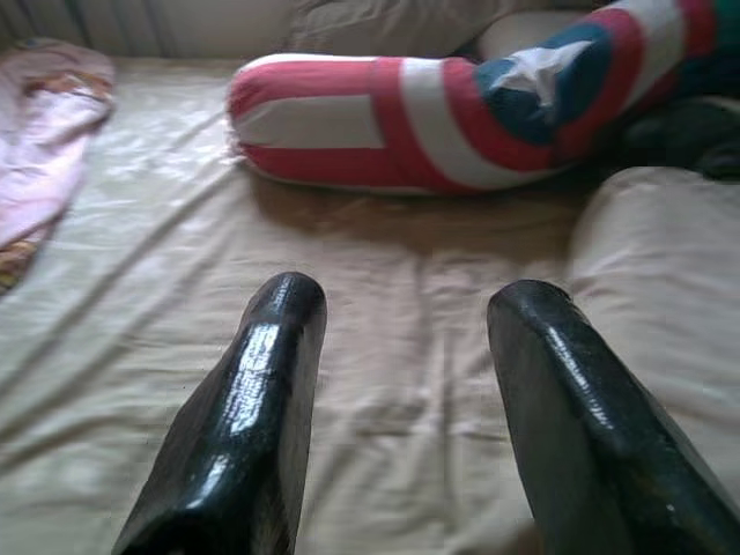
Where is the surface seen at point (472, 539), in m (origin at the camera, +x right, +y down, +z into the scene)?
(0.075, 0.194, 0.343)

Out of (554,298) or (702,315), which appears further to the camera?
(702,315)

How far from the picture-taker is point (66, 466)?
1.356 feet

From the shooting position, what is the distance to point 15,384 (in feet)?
1.556

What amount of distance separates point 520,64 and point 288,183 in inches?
16.39

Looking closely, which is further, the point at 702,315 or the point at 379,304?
the point at 379,304

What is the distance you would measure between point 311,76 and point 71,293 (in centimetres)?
44.3

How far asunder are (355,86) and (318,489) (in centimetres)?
53.6

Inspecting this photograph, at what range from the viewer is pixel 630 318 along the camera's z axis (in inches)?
17.23

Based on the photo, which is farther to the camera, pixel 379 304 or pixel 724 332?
pixel 379 304

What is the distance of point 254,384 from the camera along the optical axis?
0.062 m

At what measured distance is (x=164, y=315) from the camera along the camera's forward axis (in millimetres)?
561

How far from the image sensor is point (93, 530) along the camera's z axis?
0.376 m

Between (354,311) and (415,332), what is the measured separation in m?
0.081

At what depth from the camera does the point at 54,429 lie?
0.438m

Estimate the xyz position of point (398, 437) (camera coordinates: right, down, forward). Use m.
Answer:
(0.025, 0.152, 0.443)

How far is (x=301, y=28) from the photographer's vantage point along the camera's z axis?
117.9 centimetres

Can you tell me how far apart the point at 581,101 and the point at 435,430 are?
20.73 inches

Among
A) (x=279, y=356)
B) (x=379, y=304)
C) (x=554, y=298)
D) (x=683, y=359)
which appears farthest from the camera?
(x=379, y=304)

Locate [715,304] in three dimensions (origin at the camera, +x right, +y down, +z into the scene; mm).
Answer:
(331, 25, 443)

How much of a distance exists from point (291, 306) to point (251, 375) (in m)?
0.021

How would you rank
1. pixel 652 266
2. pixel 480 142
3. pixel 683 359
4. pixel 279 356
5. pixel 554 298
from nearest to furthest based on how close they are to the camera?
pixel 279 356 < pixel 554 298 < pixel 683 359 < pixel 652 266 < pixel 480 142

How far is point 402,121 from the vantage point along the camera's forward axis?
0.667m
